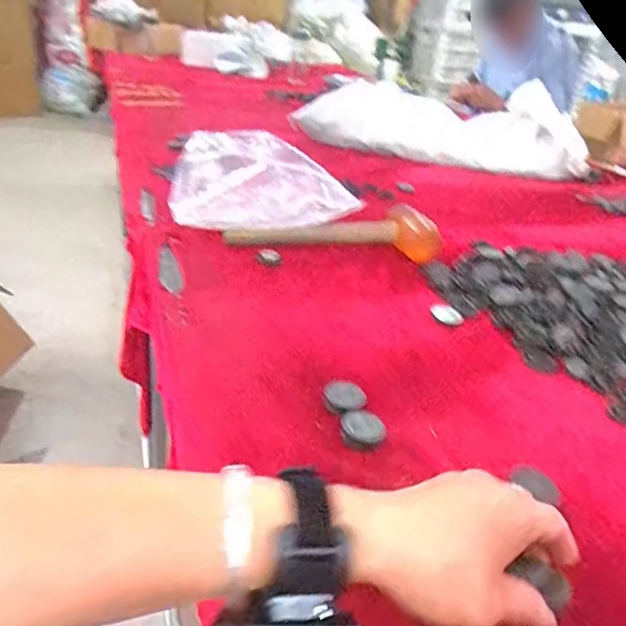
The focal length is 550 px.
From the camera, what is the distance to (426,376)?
0.556 m

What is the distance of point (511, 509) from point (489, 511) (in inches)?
0.45

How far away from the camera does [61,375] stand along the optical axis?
5.568 feet

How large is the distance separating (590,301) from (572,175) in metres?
0.777

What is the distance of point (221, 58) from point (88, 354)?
1.299m

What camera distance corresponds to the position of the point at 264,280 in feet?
2.544

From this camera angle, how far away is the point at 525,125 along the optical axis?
4.652ft

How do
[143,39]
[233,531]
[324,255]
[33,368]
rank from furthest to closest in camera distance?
1. [143,39]
2. [33,368]
3. [324,255]
4. [233,531]

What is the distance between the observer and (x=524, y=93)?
148.6cm

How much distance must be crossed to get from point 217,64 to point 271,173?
1.691 metres

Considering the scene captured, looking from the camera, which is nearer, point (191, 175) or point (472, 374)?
point (472, 374)

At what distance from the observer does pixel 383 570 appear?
244 millimetres

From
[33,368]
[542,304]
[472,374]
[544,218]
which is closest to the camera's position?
[472,374]

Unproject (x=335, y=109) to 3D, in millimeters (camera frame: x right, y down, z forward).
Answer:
(59, -538, 1460)

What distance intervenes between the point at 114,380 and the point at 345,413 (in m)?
1.525

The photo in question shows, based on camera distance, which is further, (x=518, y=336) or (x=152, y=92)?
(x=152, y=92)

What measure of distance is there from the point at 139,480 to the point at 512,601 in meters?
0.182

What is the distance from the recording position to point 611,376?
1.814 feet

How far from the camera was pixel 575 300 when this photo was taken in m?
0.664

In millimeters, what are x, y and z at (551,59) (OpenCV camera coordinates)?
(918, -977, 2127)

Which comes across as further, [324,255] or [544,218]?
[544,218]

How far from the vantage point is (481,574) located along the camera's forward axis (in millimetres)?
251

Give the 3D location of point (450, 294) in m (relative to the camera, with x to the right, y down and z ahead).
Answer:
(0.172, -0.023, 0.689)
